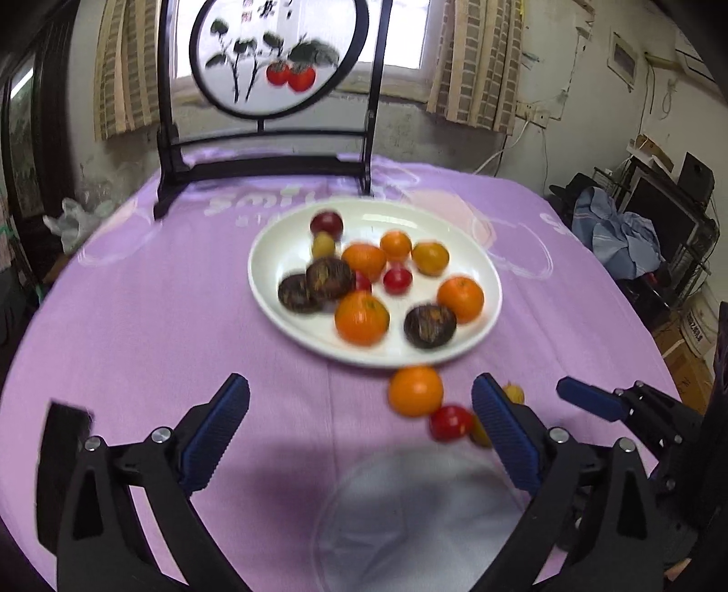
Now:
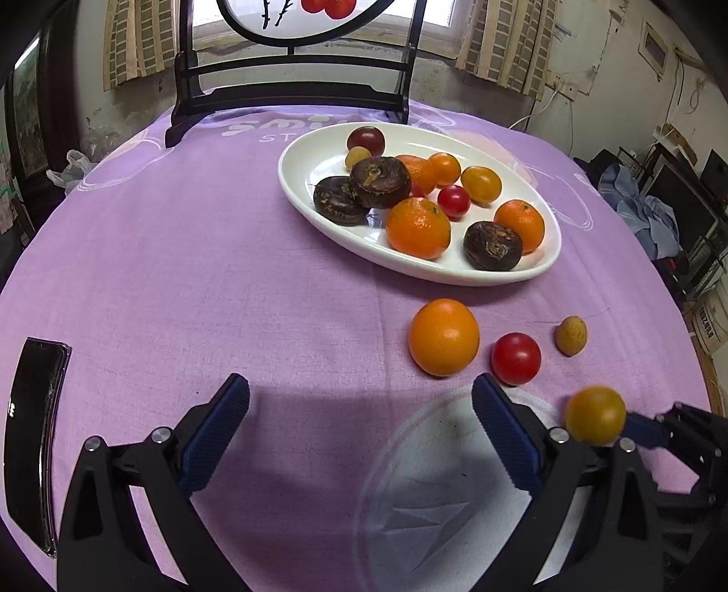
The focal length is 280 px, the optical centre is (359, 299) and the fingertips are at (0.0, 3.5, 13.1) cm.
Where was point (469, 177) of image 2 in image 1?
[418, 253]
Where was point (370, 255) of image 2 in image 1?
[319, 351]
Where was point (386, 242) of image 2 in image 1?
[334, 332]
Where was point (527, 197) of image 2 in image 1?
[473, 266]
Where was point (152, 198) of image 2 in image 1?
[147, 282]
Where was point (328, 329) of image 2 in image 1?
[290, 406]
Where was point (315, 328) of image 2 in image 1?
[280, 404]
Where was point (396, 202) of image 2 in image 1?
[344, 295]
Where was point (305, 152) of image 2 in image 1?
[272, 242]
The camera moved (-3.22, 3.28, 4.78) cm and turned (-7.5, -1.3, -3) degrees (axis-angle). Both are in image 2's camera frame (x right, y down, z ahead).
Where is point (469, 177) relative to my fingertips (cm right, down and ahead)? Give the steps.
Same point in image 1: (418, 253)
Lens distortion: too large to triangulate
Estimated depth ≈ 23.2 cm
Right of the camera ≈ 10.4 cm
Down from the camera ≈ -11.5 cm
Offset = (right, down, depth) - fingertips = (10.4, -11.5, 23.2) - (0.0, 3.5, 13.1) = (10.4, -15.0, 10.1) cm
Would the fingertips close on that exact spot? no
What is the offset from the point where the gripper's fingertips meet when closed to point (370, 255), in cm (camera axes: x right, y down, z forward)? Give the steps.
Same point in image 1: (319, 351)
Lens distortion: small
Corrected for the turn = (319, 351) rotated by (7.5, 1.3, 3) degrees = (324, 312)
Shift in y = 312 - 255 = 57 px
Pixels from centre = 312 - 299 = 13 px
Depth = (focal length × move down - pixels from centre × move ahead) / shift = (280 × 3.28 - 13 × 4.78) / 57 = (918.4 - 62.14) / 57 = 856.26 / 57 = 15.0 cm
Right of the camera = (x - centre x) × depth / focal length = (370 - 359) × 15.0 / 280 = 0.6 cm
Down from the camera = (y - centre y) × depth / focal length = (255 - 299) × 15.0 / 280 = -2.4 cm
Offset = (right, down, depth) - fingertips = (0.6, -2.4, 15.0) - (0.0, 3.5, 13.1) = (0.6, -5.9, 1.9) cm
Would the fingertips close on that exact spot? no
